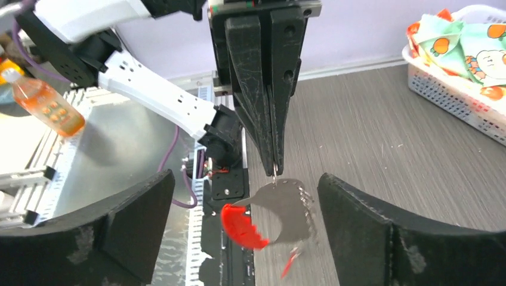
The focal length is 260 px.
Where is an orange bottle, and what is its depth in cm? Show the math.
Location: (42, 101)
Edges: (31, 114), (52, 87)
Size in the image = sqrt((52 - 31)**2 + (114 - 87)**2) = 34 px
Actual size ~ 8.1 cm
Distance = focal length * actual size / size in the image = 260 * 8.1 / 34 = 61.9 cm
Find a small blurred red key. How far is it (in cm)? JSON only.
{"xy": [290, 262], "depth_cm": 46.2}
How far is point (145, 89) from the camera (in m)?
0.437
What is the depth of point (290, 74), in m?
0.193
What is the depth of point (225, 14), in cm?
16.8
